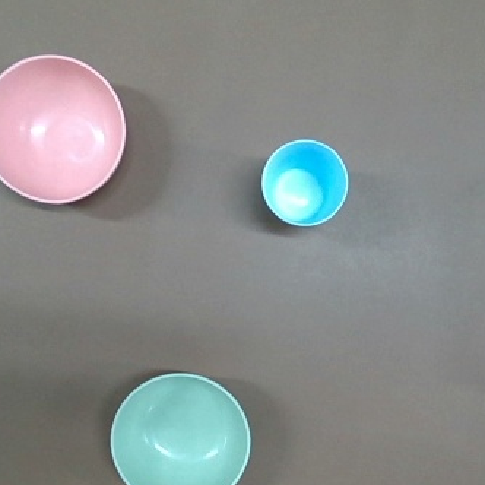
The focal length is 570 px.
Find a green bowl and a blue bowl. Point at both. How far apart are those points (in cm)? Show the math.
Green bowl: pixel (181, 436), depth ≈ 59.3 cm
Blue bowl: pixel (304, 180), depth ≈ 57.5 cm
Gap in the image plane ≈ 29.3 cm
Depth gap = 59.3 − 57.5 = 1.8 cm
Straight-line distance = √(gap in the image plane² + depth gap²) = √(29.3² + 1.8²) = 29.4 cm
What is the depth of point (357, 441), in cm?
60.4
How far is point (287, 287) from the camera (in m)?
0.588
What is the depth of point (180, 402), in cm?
59.0
